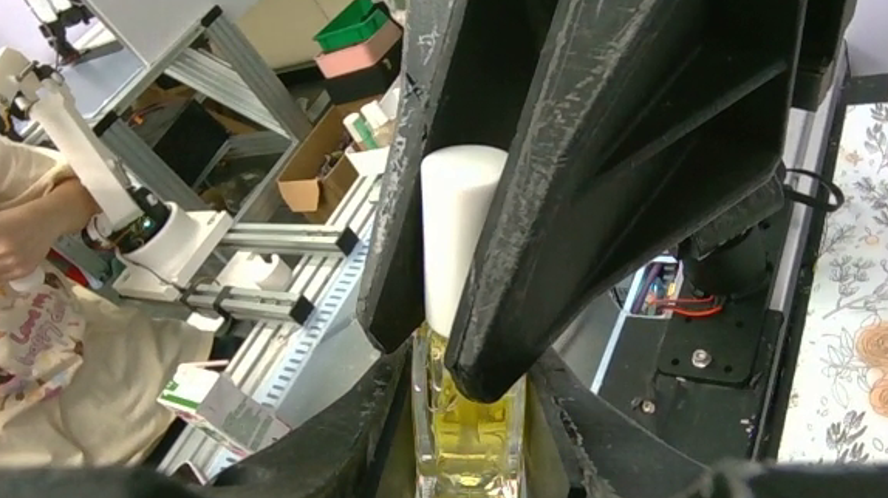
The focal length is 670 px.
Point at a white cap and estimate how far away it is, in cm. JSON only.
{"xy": [461, 170], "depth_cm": 10.4}
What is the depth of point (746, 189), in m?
0.130
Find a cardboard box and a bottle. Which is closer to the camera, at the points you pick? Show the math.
Cardboard box: pixel (201, 395), depth ≈ 61.5 cm
Bottle: pixel (466, 430), depth ≈ 11.6 cm
Depths: 11.6 < 61.5
Closer: bottle
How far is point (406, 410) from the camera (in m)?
0.108
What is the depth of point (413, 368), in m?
0.119
